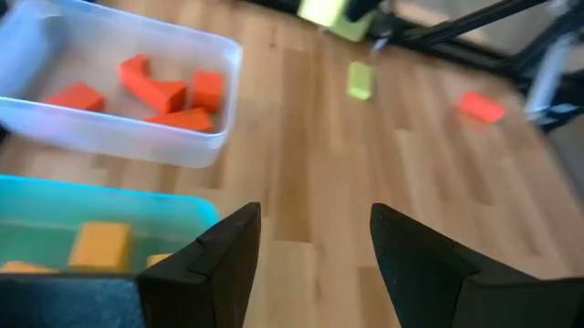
**Question:** Please indicate whether the orange block at (x=78, y=97) is to the right or left of the gripper jaws in the image.
**Answer:** left

**Question:** Euclidean distance to the gripper's fingertips: which is larger, that of the light green block at (x=359, y=81) or that of the teal bin at (x=47, y=208)? Name the object.
**Answer:** the light green block

**Question:** Hey, in this wrist-cam shot, is the orange block at (x=78, y=97) down or up from the teal bin at (x=47, y=208)?
**Answer:** up

**Question:** The light green block at (x=359, y=81) is where the orange block at (x=78, y=97) needs to go. Does it have to move closer to the camera or farther from the camera?
**Answer:** farther

